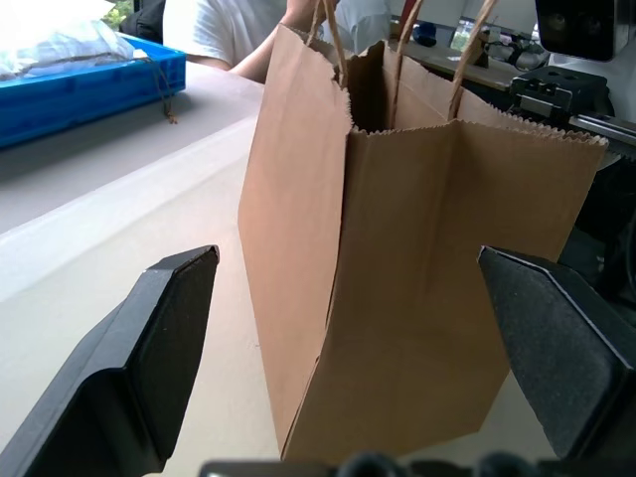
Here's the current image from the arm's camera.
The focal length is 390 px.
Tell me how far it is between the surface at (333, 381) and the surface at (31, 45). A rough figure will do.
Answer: It comes to 429 mm.
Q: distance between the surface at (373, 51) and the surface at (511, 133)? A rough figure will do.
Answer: Estimated: 140 mm.
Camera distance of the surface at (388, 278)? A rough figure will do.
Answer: 121 mm or so.
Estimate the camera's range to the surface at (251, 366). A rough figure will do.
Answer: 213 mm, roughly.
